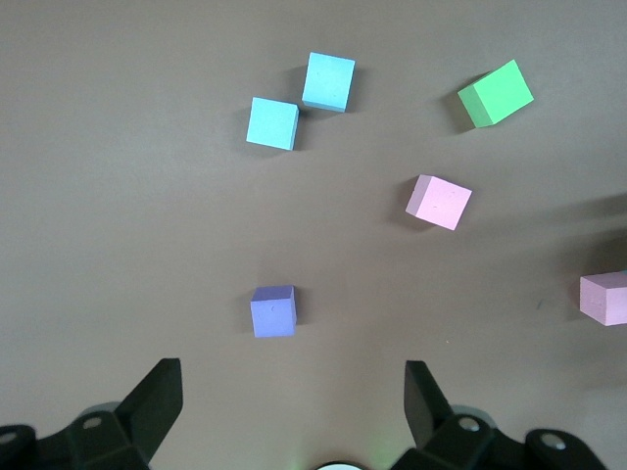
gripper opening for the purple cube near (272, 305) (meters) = 0.06
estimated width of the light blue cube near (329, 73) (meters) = 0.06
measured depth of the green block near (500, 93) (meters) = 0.49
